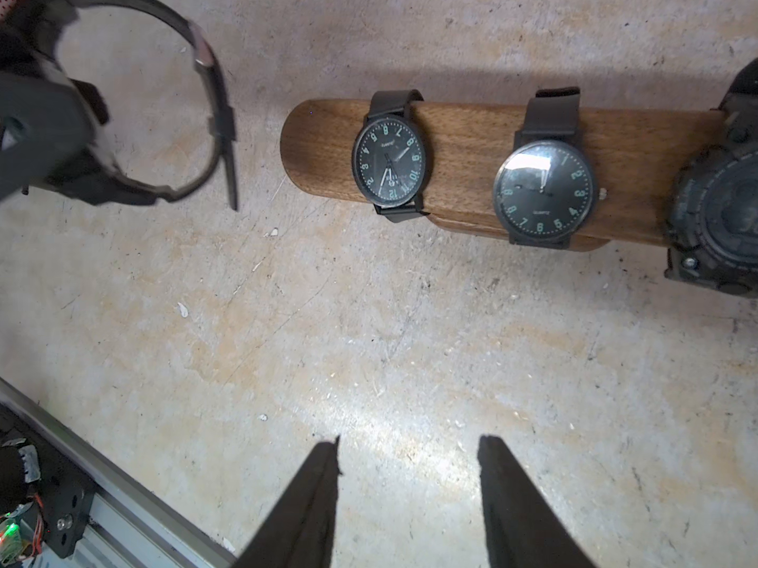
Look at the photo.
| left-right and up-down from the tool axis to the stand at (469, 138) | Right by 2.9 centimeters and up by 6.5 centimeters. |
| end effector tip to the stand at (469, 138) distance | 13.0 centimeters. |
